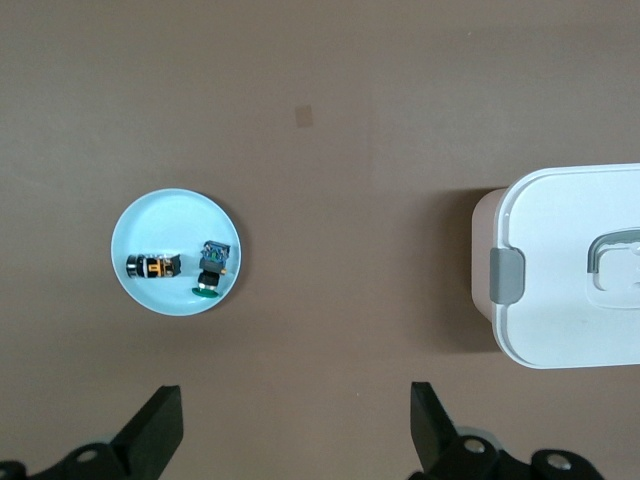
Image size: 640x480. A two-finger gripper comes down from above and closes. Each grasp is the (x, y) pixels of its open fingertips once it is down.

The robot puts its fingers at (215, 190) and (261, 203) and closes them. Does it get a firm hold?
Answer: No

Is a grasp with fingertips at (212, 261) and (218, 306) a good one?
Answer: No

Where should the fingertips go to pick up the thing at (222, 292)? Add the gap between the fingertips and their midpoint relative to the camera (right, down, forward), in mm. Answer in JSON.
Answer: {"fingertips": [[191, 281], [207, 315]], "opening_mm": 56, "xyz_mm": [-183, 80, 572]}

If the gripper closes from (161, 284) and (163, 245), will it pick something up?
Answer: Yes

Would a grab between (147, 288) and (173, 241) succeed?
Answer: Yes

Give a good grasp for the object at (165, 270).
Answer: [[153, 247], [155, 281]]

